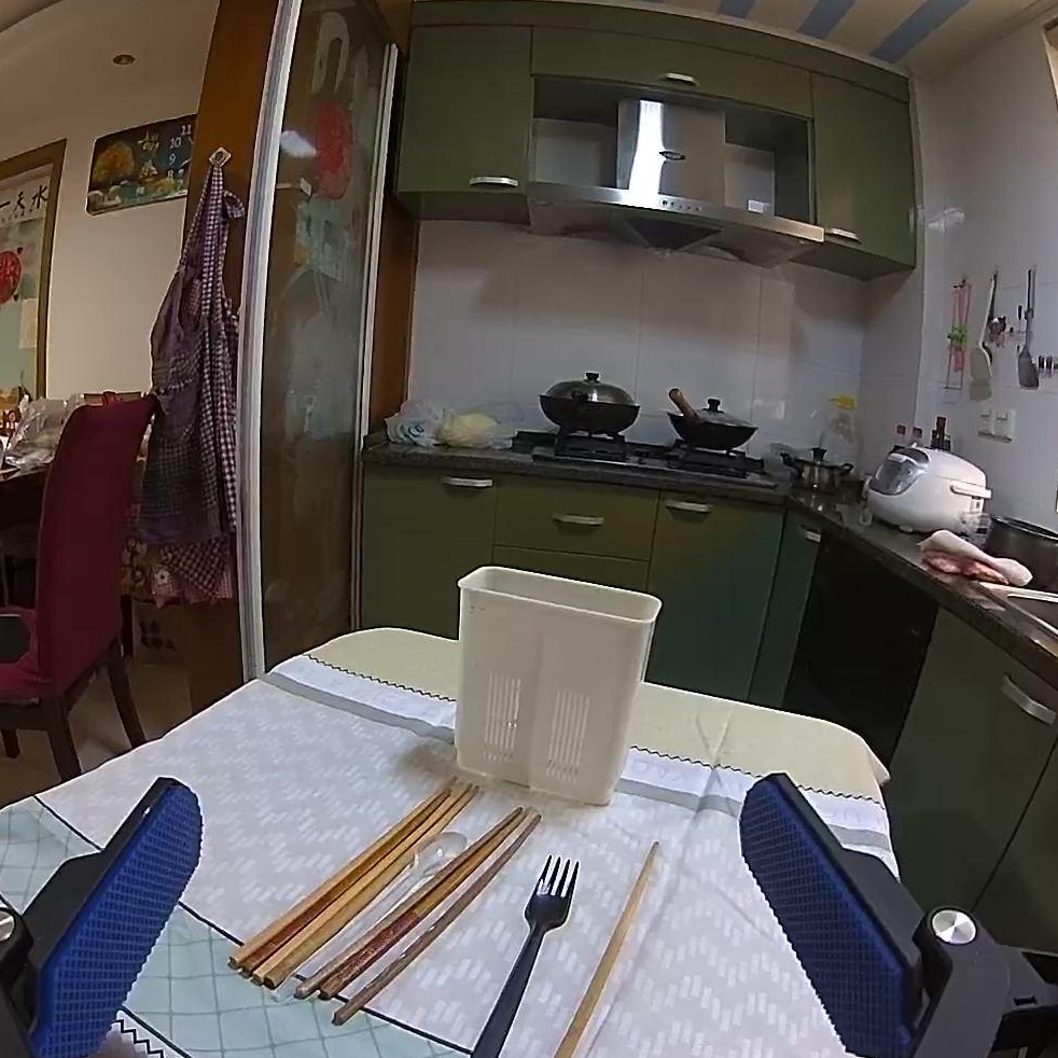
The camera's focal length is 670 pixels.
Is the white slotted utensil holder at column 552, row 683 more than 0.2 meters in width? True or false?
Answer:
False.
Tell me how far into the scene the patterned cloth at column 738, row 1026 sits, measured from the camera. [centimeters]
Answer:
28.8 centimeters.
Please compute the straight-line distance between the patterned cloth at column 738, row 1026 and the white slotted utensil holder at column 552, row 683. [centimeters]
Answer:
26.9 centimeters.
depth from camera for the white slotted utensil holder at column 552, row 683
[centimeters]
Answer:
47.4 centimeters.
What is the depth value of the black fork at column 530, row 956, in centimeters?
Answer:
34.5 centimeters.
